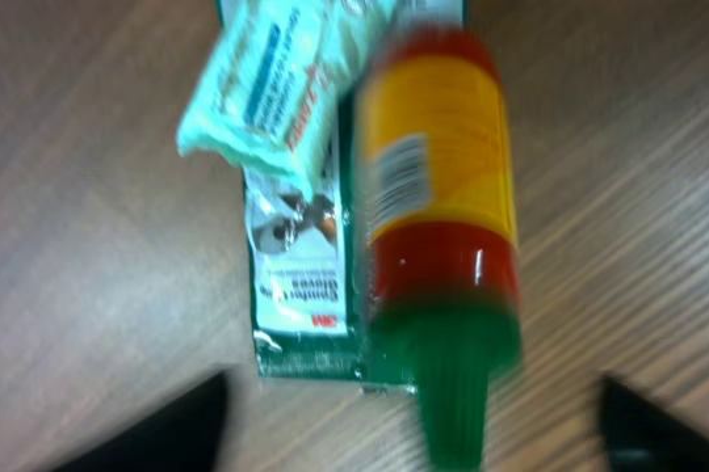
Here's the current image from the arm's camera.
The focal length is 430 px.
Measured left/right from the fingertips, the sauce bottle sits six millimetres right.
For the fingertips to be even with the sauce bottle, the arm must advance ninety-four millimetres.
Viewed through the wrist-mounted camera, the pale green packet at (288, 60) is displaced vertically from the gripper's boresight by sixty-three millimetres up.
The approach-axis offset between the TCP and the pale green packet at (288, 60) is one hundred fifty-one millimetres.
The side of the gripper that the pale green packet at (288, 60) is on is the left.
